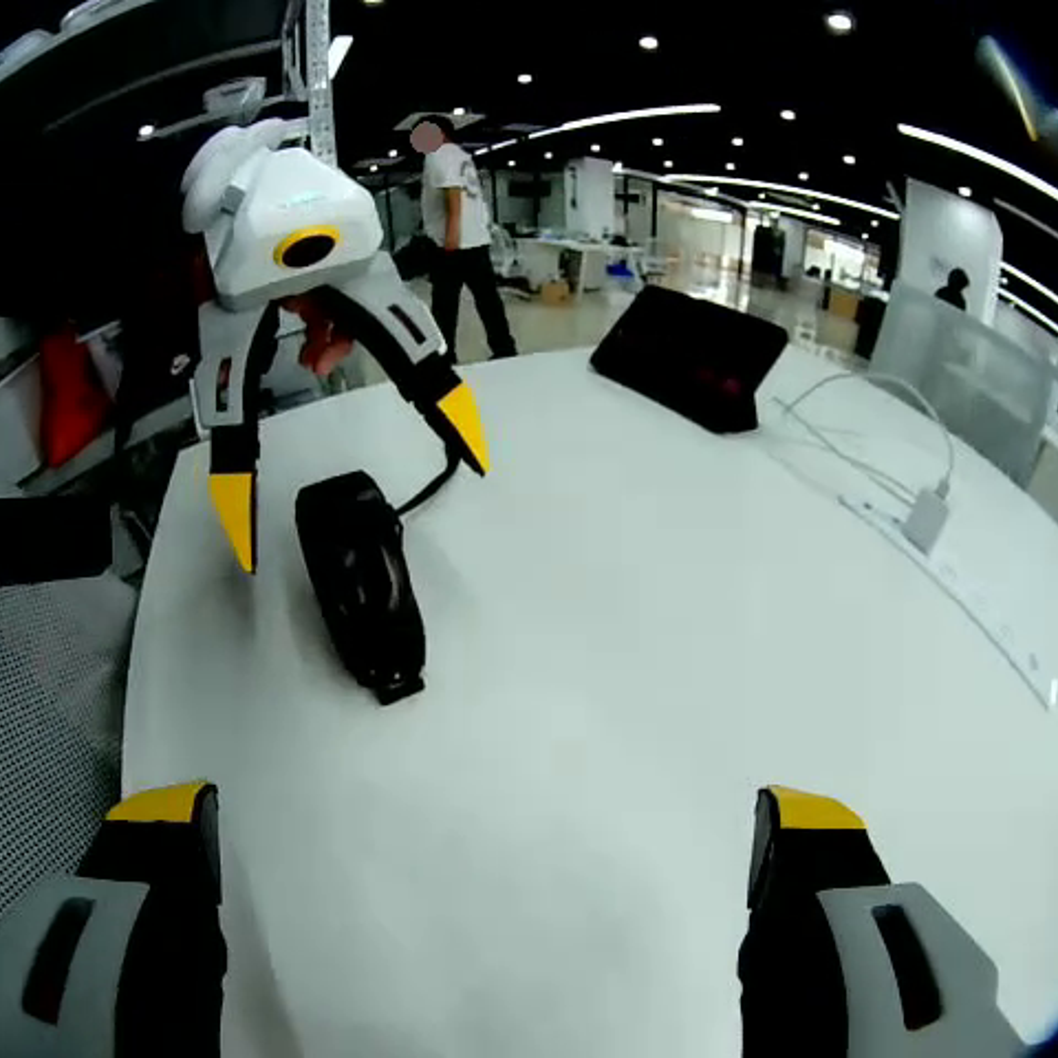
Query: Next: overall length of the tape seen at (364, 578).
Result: 4.4 inches
